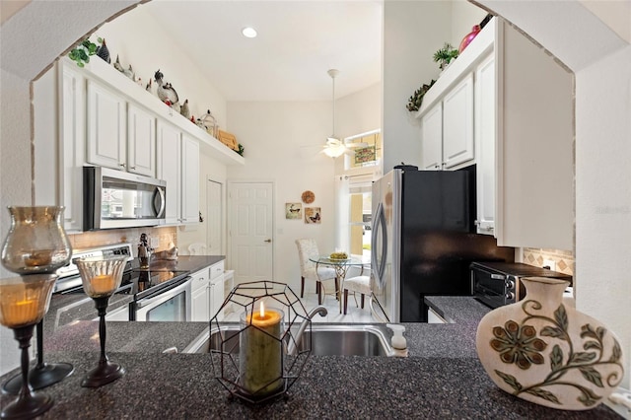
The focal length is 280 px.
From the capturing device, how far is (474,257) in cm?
200

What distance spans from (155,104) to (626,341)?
302cm

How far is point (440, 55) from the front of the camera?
2295 mm

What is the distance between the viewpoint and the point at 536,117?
88 centimetres

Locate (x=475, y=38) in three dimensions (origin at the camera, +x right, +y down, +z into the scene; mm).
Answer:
(956, -1020, 1699)

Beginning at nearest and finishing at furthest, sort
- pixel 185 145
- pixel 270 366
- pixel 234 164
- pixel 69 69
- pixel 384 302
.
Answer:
pixel 270 366
pixel 69 69
pixel 384 302
pixel 185 145
pixel 234 164

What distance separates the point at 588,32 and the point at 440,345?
998 millimetres

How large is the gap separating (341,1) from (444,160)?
1813 millimetres

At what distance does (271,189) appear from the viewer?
510 cm

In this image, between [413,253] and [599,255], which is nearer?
[599,255]

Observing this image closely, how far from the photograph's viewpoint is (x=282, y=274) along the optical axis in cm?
506

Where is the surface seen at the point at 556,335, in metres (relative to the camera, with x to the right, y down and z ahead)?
(0.45, 0.24, 0.54)

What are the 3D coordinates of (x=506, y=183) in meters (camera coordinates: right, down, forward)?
(0.62, -0.08, 0.93)

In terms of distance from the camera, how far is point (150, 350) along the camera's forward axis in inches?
39.3

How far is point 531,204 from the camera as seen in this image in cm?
87

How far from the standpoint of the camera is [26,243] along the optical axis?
0.61 meters

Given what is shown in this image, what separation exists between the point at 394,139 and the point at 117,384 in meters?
2.77

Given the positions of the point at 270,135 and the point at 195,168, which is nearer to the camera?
the point at 195,168

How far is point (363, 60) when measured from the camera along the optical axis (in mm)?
3719

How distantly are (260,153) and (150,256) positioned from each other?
2.84m

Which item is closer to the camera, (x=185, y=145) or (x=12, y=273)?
(x=12, y=273)

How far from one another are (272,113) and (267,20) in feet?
7.13

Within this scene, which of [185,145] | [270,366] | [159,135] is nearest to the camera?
[270,366]
